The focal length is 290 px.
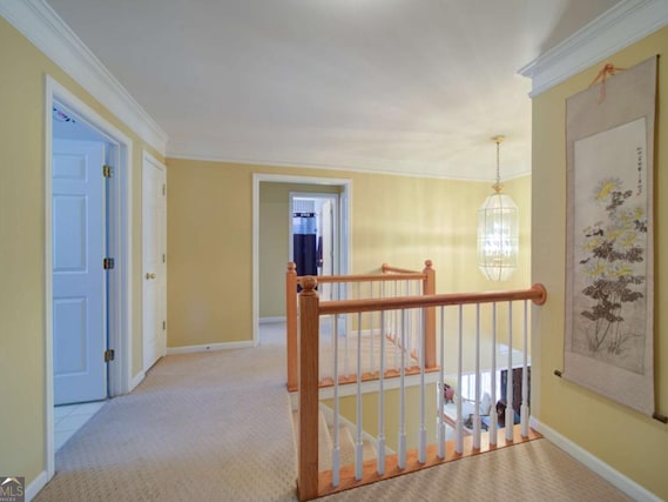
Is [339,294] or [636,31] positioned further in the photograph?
[339,294]

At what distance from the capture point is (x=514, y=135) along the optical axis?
9.66ft

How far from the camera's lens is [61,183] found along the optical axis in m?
2.00

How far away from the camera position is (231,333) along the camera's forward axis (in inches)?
126

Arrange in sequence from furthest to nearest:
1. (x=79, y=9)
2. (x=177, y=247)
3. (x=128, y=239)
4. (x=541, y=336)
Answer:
(x=177, y=247), (x=128, y=239), (x=541, y=336), (x=79, y=9)

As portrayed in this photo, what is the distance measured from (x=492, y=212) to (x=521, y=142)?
0.77 metres

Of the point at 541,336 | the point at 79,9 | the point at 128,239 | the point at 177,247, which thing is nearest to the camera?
the point at 79,9

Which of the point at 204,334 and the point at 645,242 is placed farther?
the point at 204,334

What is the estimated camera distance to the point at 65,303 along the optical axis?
79.0 inches

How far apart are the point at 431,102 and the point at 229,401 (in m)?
2.70

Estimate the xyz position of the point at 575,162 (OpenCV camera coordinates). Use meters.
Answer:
(1.31, -0.48, 1.63)

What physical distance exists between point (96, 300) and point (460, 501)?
254cm

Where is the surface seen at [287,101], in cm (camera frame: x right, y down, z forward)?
(-37, -114, 221)

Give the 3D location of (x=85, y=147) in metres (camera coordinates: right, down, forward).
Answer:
(-1.80, -0.75, 2.04)

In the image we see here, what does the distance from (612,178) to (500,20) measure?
0.93 meters

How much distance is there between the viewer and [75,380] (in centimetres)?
204

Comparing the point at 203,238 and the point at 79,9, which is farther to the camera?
the point at 203,238

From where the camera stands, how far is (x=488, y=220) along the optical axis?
3.33 meters

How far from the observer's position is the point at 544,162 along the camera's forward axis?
5.99 ft

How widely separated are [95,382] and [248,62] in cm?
246

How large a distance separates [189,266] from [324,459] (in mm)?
2261

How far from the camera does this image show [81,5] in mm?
1292

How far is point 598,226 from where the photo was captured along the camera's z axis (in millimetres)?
1520
